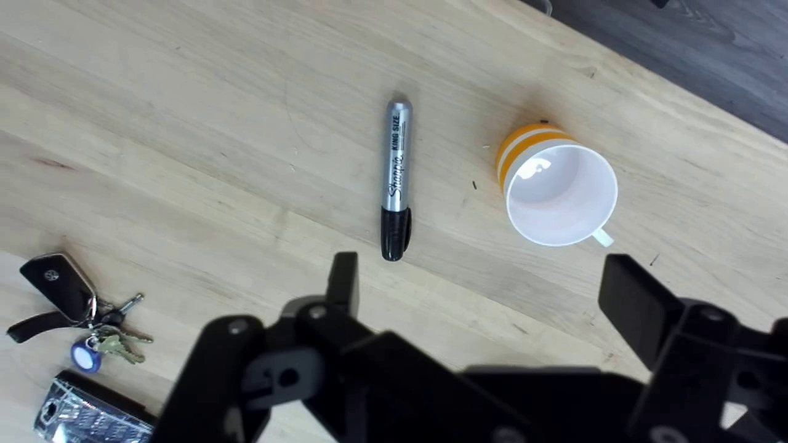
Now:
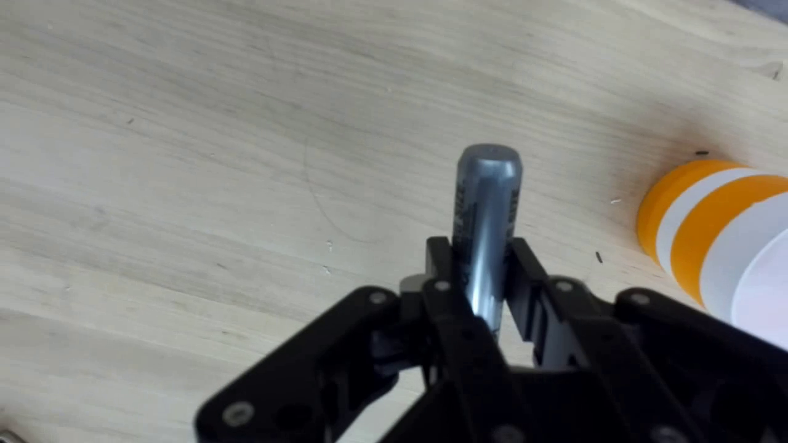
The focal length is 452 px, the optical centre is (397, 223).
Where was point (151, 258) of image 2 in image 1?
[178, 142]
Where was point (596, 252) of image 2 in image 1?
[472, 181]
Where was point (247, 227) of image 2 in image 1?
[243, 129]
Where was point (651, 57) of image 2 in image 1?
[511, 52]
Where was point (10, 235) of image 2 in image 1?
[89, 113]
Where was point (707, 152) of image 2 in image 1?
[547, 121]
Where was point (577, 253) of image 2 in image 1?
[460, 180]
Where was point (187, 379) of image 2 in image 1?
[191, 233]
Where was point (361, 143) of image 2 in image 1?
[322, 83]
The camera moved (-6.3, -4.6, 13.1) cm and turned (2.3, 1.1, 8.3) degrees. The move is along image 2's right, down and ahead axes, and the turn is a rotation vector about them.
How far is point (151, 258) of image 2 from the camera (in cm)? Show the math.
Match in image 1: (178, 142)
Lens distortion: small
Without the rotation = (178, 142) rotated by (-2.3, -1.1, -8.3) degrees = (160, 193)
Parallax in y = 193 - 258 = -65 px
Pixels from centre = 193 - 223 = -30 px
Depth = (focal length * move down - pixels from centre * move ahead) / parallax = (452 * (-4.6) - (-30) * 13.1) / (-65) = (-2079.2 - (-393)) / (-65) = -1686.2 / (-65) = 25.9 cm
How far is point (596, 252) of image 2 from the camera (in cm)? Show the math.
Match in image 1: (472, 181)
Lens distortion: small
Without the rotation = (472, 181) rotated by (-2.3, -1.1, -8.3) degrees = (457, 190)
Parallax in x = 457 - 596 = -139 px
Pixels from centre = 457 - 397 = 60 px
Depth = (focal length * move right - pixels from centre * move ahead) / parallax = (452 * (-6.3) - 60 * 13.1) / (-139) = (-2847.6 - 786) / (-139) = -3633.6 / (-139) = 26.1 cm
